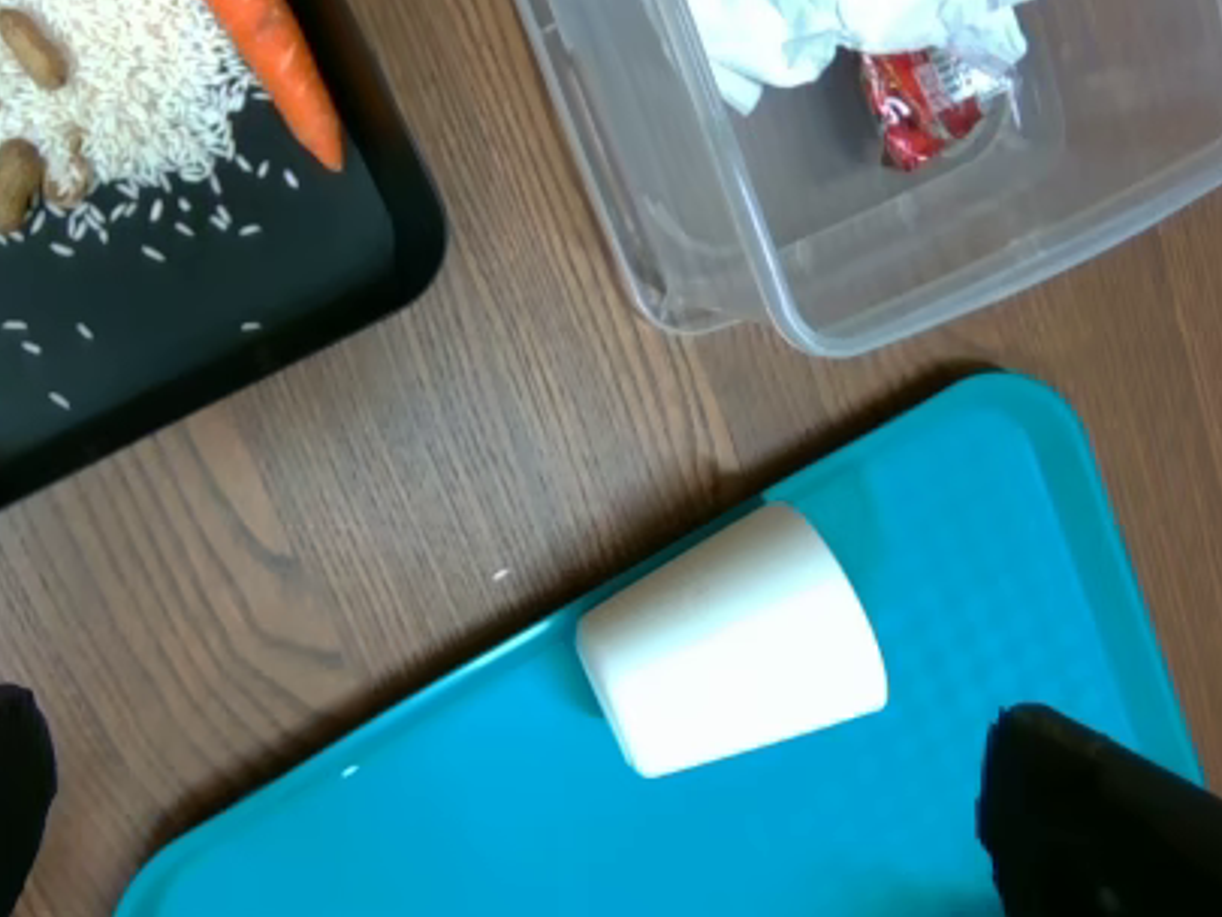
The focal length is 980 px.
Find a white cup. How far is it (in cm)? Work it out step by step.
Position in the image: (728, 650)
Edge pixels: (599, 701), (855, 595)
Apparent span = sqrt((855 - 599)^2 + (701 - 595)^2) = 277 px
Actual span: about 9.1 cm
Distance = focal length * actual span / apparent span = 980 * 9.1 / 277 = 32.2 cm
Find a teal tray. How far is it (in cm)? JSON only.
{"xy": [472, 818], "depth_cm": 36.0}
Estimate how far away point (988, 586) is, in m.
0.41
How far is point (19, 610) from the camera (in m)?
0.31
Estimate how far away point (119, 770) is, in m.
0.33
